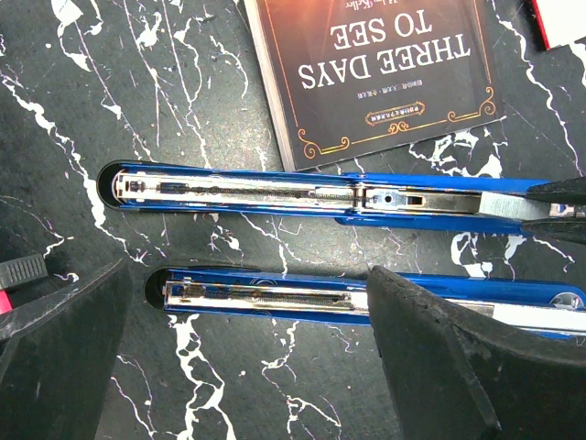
Which of pixel (514,90) and pixel (211,24) is at the greater distance from the camera?
pixel (514,90)
Let me know the depth of pixel (137,154). (in inches) Leave out the unit.
8.8
Along the viewing direction, how far away is pixel (211,335)? (in inches) Leave out the unit.
9.4
Find the depth of pixel (311,86). (in inches) Leave out the unit.
8.9
What's the distance from my viewpoint to pixel (63,19)? (in inches) Leave out the unit.
8.3
